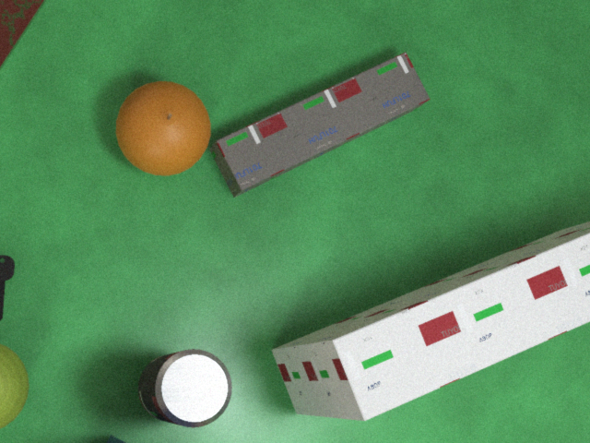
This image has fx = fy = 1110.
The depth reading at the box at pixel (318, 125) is 35.6 inches.
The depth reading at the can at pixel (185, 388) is 29.6 inches.
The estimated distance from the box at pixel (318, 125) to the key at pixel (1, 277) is 11.0 inches.
